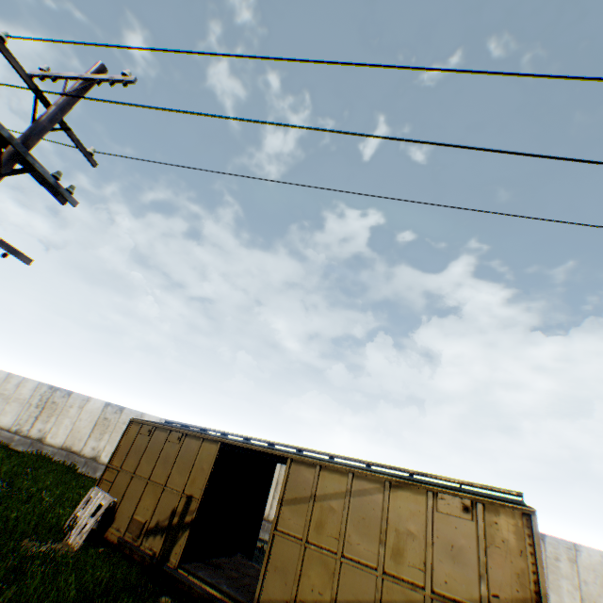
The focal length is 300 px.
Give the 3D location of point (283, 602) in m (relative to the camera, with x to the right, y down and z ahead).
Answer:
(-0.38, 6.26, 6.27)

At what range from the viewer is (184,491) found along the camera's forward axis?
29.4 ft

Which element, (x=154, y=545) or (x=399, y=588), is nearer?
(x=399, y=588)

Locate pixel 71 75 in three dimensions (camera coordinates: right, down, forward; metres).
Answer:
(-4.31, -4.22, 5.64)

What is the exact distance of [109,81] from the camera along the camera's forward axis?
5.48 metres

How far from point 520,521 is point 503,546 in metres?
0.52

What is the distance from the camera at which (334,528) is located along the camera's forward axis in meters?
6.59

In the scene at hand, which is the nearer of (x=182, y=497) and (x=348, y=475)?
(x=348, y=475)

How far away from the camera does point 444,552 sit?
5.53 metres

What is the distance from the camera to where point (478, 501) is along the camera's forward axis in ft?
18.6

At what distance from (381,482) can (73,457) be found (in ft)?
59.2

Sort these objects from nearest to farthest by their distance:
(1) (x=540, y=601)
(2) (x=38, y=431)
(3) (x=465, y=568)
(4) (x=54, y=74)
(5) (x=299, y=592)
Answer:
(1) (x=540, y=601)
(3) (x=465, y=568)
(4) (x=54, y=74)
(5) (x=299, y=592)
(2) (x=38, y=431)

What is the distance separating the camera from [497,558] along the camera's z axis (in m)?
5.18

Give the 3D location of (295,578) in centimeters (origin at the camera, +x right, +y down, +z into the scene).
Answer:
(-13, 585, 636)

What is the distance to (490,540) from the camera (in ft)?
17.5

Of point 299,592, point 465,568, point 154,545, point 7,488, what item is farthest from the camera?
point 7,488

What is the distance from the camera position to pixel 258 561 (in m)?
11.9

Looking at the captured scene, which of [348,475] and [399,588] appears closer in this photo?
[399,588]

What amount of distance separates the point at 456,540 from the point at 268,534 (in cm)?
1187

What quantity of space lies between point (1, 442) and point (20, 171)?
755 inches

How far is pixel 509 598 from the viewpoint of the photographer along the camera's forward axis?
15.9ft

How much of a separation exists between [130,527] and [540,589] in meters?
10.2

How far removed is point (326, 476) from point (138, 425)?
8.16m
